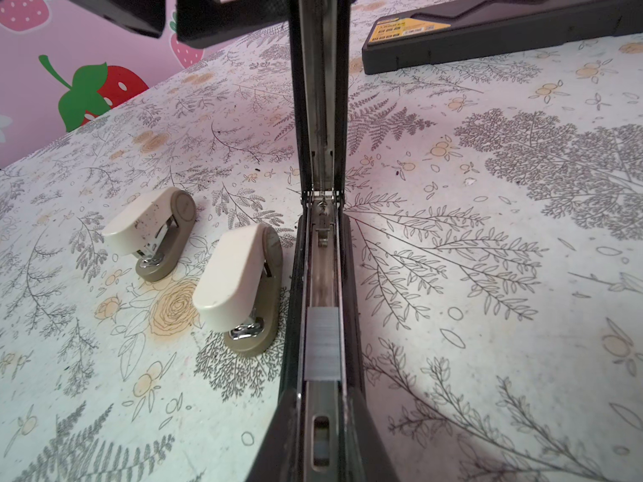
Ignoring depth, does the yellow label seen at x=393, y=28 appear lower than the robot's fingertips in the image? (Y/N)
N.
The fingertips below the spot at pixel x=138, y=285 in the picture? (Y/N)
Y.
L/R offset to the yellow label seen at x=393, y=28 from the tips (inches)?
3.2 inches to the right, more or less.
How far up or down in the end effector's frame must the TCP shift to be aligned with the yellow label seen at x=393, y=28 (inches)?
Move 5.7 inches up.
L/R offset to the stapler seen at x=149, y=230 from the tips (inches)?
4.4 inches to the left, more or less.
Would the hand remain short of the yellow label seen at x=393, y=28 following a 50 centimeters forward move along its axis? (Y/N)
N
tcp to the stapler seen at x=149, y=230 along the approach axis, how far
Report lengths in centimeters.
The stapler seen at x=149, y=230 is 11.0 centimeters ahead.
